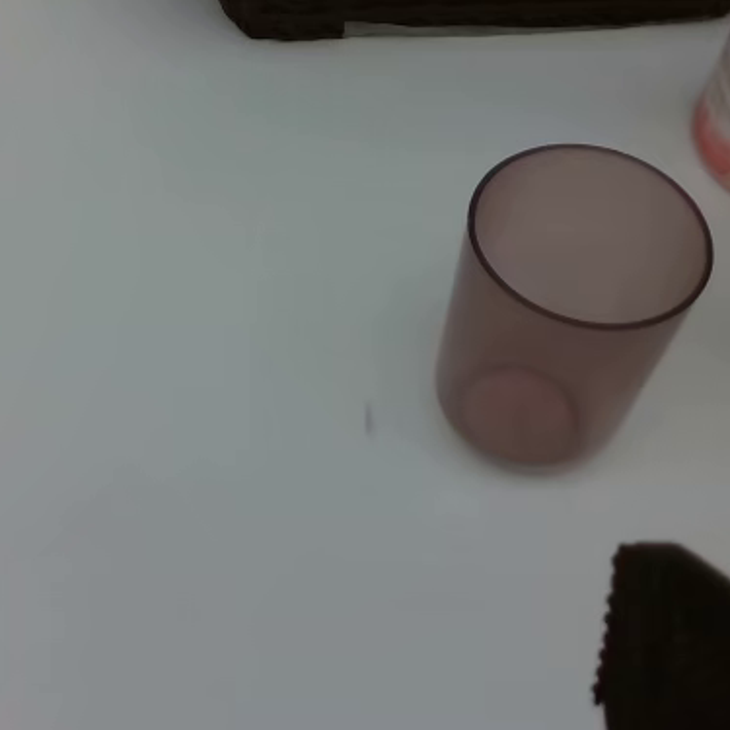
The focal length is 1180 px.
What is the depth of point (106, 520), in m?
0.391
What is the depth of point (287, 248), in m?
0.460
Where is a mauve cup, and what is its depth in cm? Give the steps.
Position in the image: (583, 269)
Opposite edges: (466, 439), (639, 159)
Size in pixels = sqrt((639 - 466)^2 + (439 - 159)^2) = 329 px
True size ≈ 10.6 cm
Distance = focal length * true size / size in pixels = 1180 * 10.6 / 329 = 38.0 cm
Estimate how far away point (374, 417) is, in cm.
41.6
